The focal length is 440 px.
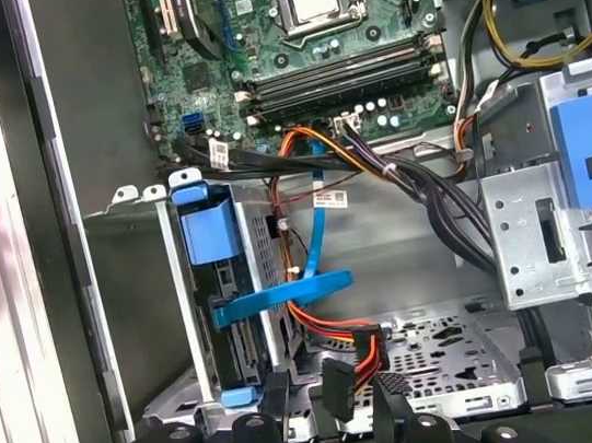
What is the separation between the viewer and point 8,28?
217mm

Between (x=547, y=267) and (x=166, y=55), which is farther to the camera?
(x=166, y=55)

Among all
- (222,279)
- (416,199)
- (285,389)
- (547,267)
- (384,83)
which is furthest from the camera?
(384,83)

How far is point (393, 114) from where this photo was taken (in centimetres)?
34.0

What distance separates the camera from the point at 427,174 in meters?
0.277

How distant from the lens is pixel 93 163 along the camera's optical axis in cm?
26.0

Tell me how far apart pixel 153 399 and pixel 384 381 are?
170 millimetres

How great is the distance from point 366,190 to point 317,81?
97 mm

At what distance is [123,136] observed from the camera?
317 millimetres

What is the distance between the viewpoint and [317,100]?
1.049 feet

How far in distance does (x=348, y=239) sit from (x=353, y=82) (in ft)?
0.417

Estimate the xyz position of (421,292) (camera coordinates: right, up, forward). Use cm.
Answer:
(10.5, -6.0, 36.0)

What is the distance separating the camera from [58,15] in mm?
258

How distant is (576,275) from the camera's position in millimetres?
188

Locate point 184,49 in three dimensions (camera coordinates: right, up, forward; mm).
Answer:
(-94, 145, 367)

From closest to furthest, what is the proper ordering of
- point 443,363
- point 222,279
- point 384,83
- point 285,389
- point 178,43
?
point 285,389 → point 222,279 → point 443,363 → point 384,83 → point 178,43

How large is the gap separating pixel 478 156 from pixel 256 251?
5.89 inches

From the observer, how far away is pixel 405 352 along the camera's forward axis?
0.292 metres

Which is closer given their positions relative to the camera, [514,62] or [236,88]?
[514,62]

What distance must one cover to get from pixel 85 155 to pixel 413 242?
0.822 feet

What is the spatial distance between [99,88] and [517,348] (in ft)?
1.024

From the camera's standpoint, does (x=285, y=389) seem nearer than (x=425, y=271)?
Yes

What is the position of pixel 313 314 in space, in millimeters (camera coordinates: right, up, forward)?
(15, -80, 374)
